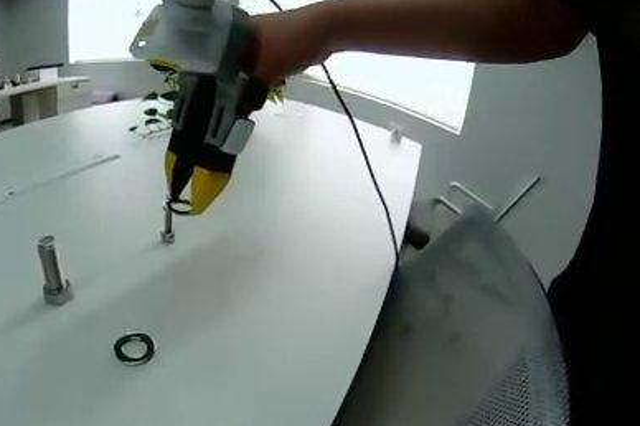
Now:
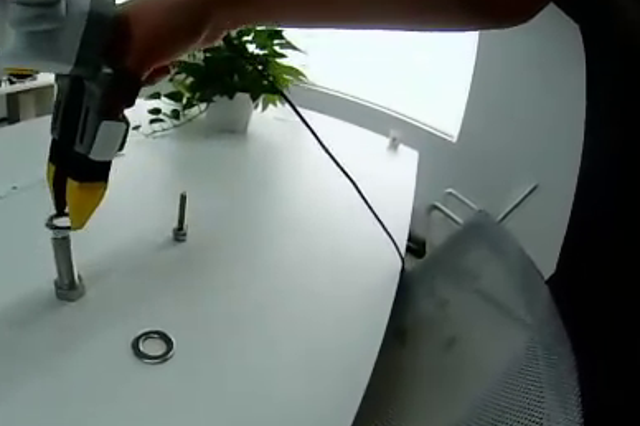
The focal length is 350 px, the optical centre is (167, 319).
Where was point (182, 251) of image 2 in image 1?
[171, 253]
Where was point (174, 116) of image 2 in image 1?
[170, 116]
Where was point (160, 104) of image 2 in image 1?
[157, 105]
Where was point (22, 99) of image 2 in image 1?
[25, 101]
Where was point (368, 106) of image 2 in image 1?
[371, 99]
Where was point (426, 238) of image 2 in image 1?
[429, 232]
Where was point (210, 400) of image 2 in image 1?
[189, 401]
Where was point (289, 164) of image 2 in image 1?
[286, 161]
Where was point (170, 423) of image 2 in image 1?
[149, 423]
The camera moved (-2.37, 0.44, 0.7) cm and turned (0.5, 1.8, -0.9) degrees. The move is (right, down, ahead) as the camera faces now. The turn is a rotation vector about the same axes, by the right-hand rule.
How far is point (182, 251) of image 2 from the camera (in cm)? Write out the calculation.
In image 1: (171, 253)
Lens distortion: small
Without the rotation = (171, 253) rotated by (-0.5, -1.8, 0.9) degrees = (161, 256)
Shift in x = 161 - 182 = -21 px
Pixels from centre = 161 - 167 = -6 px
Depth = (focal length * move right - pixels from centre * move ahead) / shift = (350 * (-2.37) - (-6) * 0.7) / (-21) = (-829.5 - (-4.2)) / (-21) = -825.3 / (-21) = 39.3 cm
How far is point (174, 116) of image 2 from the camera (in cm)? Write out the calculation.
In image 1: (170, 116)
Lens distortion: too large to triangulate
Estimated depth: about 81.5 cm
